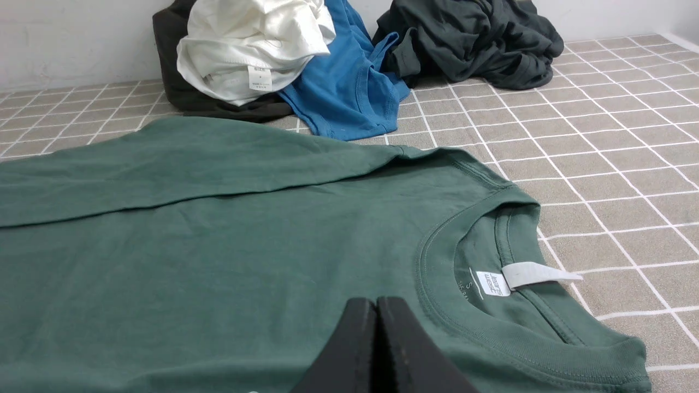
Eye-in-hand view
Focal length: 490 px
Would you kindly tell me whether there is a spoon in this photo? No, there is no spoon in view.
Need the farther of the point at (x=127, y=246) and the white label @ (x=537, y=273) from the camera. point at (x=127, y=246)
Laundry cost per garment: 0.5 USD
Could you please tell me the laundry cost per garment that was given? The laundry cost given is 0.5 USD per garment.
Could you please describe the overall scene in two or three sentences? A dark green garment is spread out in the foreground on a beige surface marked with a grid of white lines. Behind it, several crumpled pieces of fabric in white, blue and dark colours are piled near a pale wall. A dark, pointed gripper reaches in from the bottom edge of the view.
Depth estimate for the ribbed neckline @ (x=437, y=273), please. Measure in cm. Number only. 35.9
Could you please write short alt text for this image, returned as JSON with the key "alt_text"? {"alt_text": "A green garment laid out on a grid-lined beige surface, with crumpled fabrics piled behind it."}
